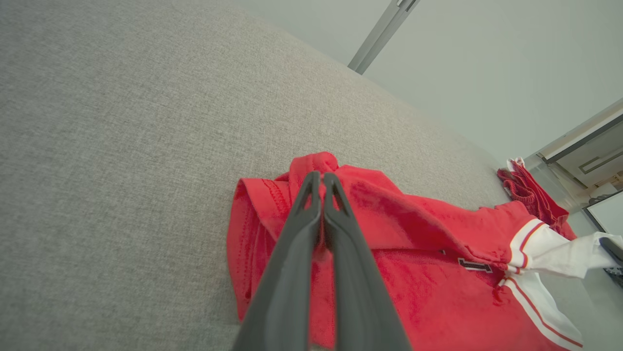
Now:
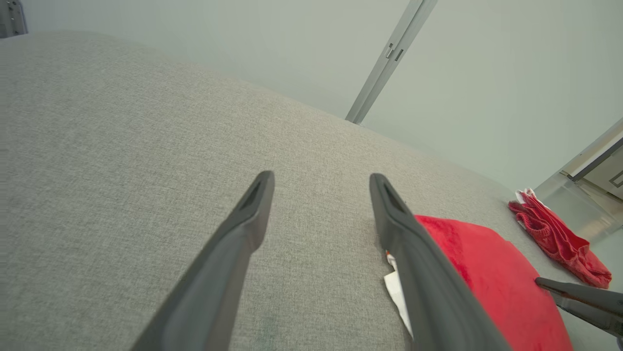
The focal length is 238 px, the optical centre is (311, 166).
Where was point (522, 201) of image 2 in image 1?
[512, 169]
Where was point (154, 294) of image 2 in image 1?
[145, 215]
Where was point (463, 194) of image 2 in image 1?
[459, 156]
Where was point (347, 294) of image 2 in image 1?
hidden
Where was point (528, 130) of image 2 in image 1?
[522, 105]
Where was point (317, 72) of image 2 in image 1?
[320, 14]
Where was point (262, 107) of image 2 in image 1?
[263, 35]
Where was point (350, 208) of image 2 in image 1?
[355, 152]
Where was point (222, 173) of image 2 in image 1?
[220, 98]
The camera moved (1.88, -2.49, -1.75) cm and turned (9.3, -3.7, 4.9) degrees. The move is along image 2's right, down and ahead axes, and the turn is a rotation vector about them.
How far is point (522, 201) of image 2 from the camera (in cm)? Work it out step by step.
Match in image 1: (512, 169)
Lens distortion: too large to triangulate
Depth ≈ 44.2 cm
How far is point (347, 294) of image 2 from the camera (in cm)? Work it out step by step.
Match in image 1: hidden, so can't triangulate
Depth ≈ 19.1 cm
